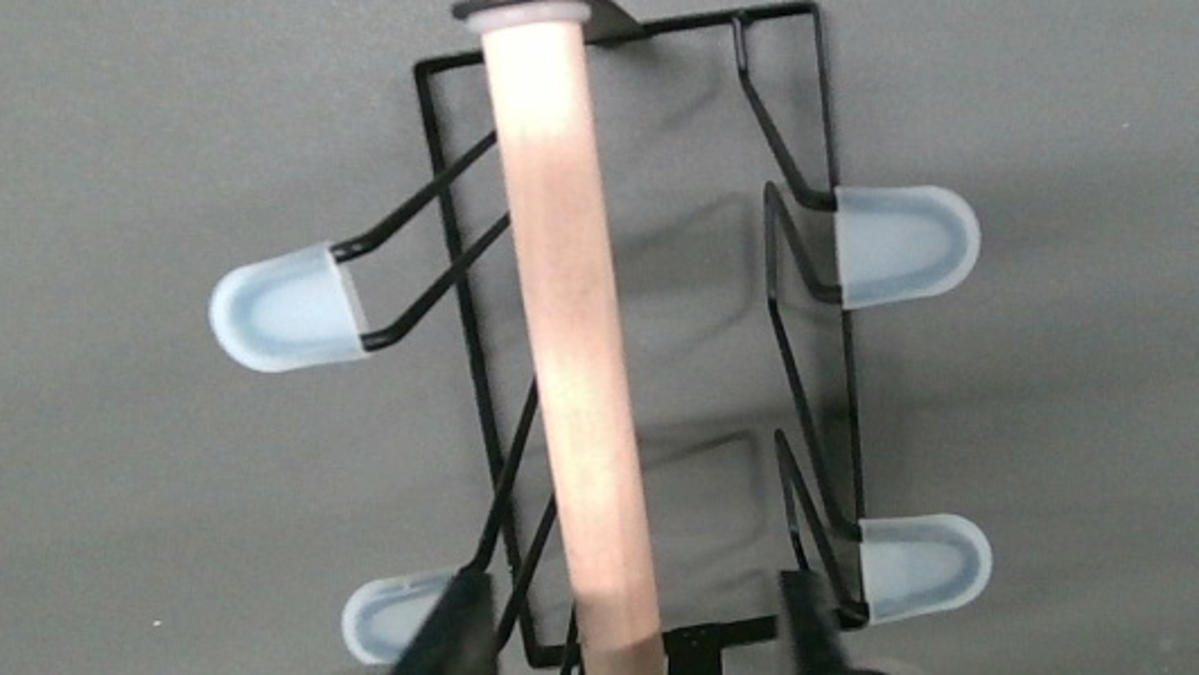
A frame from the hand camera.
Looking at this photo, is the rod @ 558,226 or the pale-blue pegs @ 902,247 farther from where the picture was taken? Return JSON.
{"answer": "pale-blue pegs"}
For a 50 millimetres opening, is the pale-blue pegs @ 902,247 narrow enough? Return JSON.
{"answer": true}
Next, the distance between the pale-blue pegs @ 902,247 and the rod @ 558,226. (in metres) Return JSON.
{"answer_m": 0.06}
